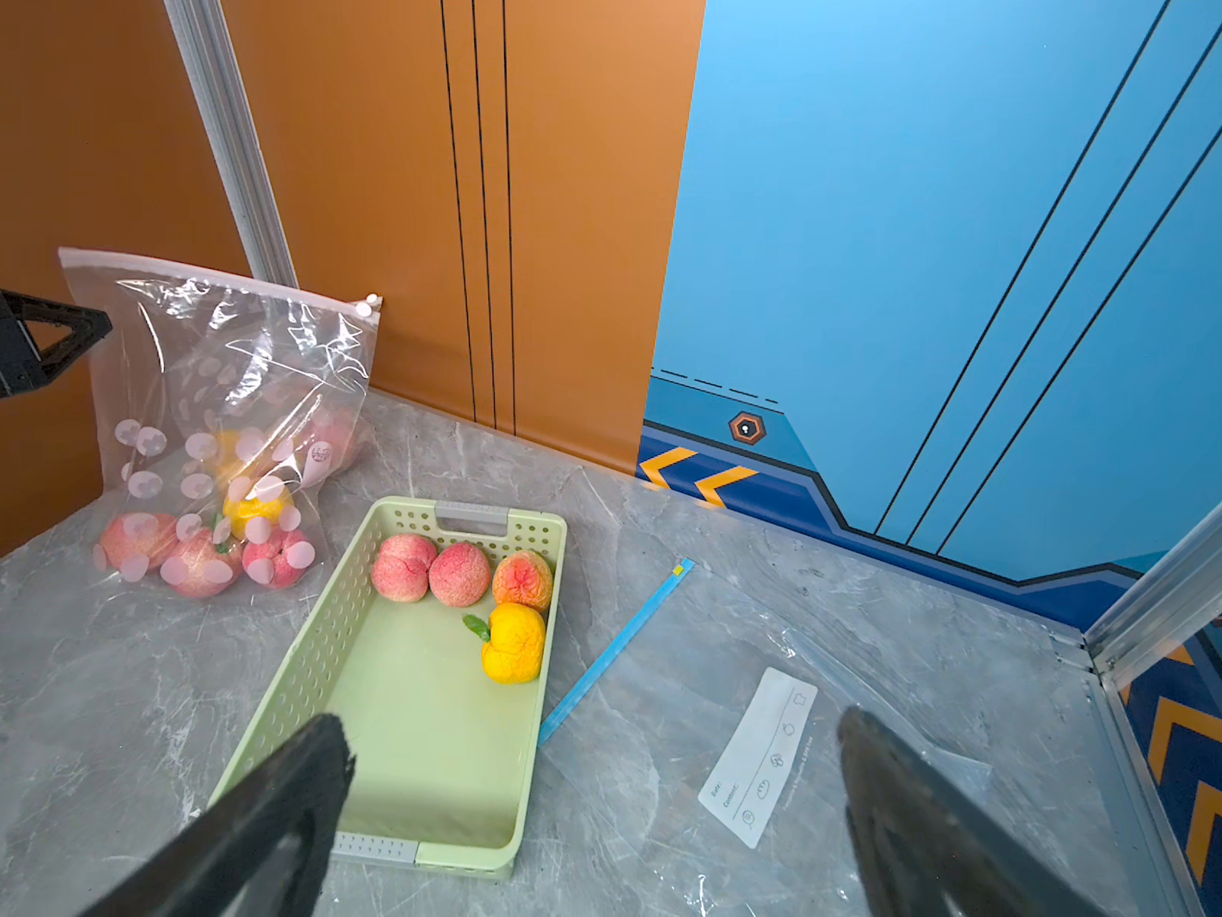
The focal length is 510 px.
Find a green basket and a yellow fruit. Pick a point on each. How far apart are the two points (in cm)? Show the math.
Green basket: pixel (380, 663), depth ≈ 50.4 cm
Yellow fruit: pixel (512, 651), depth ≈ 46.9 cm
Difference in the image plane ≈ 13.7 cm
Depth difference = 50.4 − 46.9 = 3.5 cm
Straight-line distance = √(difference in the image plane² + depth difference²) = √(13.7² + 3.5²) = 14.1 cm
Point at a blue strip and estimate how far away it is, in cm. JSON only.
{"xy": [686, 565], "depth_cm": 62.4}
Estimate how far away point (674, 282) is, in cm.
59.4
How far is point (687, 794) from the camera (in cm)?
43.9
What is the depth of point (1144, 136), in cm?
39.5
